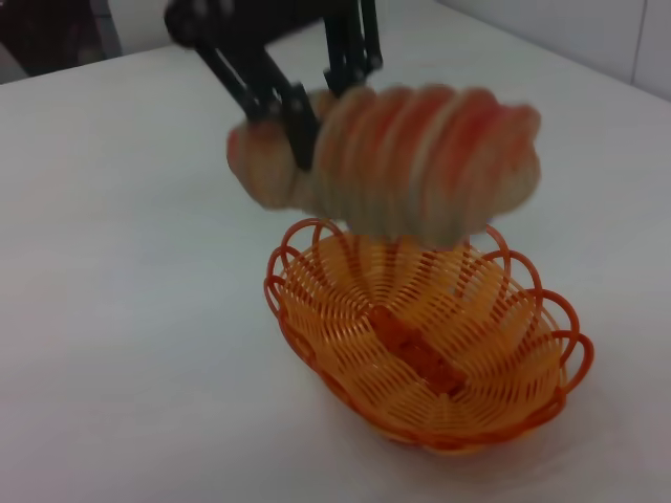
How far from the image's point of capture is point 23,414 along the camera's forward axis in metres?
0.328

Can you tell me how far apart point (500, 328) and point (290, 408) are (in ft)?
0.365

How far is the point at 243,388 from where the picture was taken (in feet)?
1.075

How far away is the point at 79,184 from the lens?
52.9 centimetres

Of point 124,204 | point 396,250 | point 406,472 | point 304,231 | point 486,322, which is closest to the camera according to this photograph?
point 406,472

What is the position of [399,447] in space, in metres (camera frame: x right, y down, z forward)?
(0.026, 0.088, 0.289)

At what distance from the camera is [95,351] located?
36.1 centimetres

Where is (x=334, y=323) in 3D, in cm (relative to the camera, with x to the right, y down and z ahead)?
(-0.4, 3.8, 33.9)

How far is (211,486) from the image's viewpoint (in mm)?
282

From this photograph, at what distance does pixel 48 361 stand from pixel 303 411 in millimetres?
154

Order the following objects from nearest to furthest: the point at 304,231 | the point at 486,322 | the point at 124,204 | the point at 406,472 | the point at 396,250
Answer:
the point at 406,472 → the point at 486,322 → the point at 396,250 → the point at 304,231 → the point at 124,204

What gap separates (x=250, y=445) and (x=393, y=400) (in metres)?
0.070

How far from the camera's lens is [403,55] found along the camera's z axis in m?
0.710

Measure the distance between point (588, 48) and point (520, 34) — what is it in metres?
0.109

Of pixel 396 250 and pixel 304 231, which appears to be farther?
pixel 304 231

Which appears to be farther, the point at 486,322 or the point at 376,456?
the point at 486,322

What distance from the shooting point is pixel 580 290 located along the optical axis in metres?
0.362

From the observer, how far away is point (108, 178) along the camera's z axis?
535 mm

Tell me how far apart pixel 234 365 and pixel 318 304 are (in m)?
0.055

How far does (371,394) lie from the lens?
11.81 inches

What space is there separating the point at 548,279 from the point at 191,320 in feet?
0.693

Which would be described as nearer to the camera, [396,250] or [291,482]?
[291,482]

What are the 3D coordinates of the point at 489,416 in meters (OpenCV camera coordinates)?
(0.064, 0.071, 0.277)
